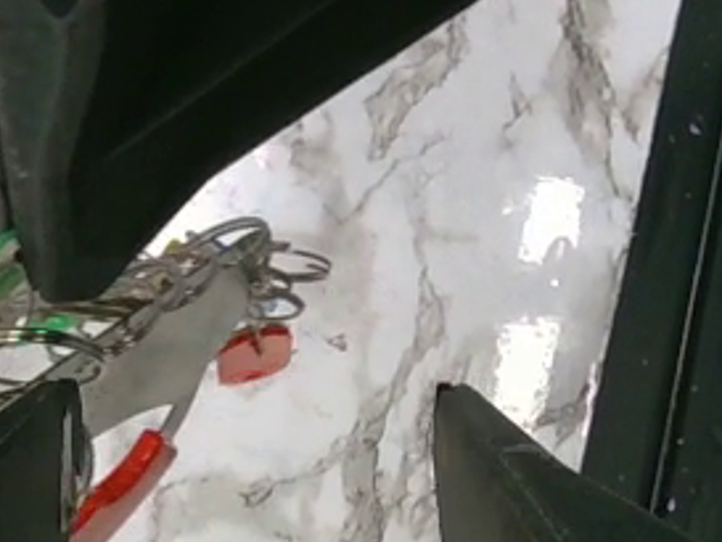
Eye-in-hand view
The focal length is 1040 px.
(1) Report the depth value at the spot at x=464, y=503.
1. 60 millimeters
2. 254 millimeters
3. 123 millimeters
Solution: 3
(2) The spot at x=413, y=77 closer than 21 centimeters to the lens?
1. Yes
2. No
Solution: 2
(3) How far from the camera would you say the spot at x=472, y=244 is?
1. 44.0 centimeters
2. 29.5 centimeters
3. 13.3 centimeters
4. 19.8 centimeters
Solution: 1
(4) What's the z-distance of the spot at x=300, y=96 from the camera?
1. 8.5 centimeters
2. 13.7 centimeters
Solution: 2
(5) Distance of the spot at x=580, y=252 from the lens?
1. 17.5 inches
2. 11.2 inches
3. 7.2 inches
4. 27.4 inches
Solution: 1
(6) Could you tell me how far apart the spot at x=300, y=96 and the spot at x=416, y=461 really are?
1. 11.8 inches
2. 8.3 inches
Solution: 1
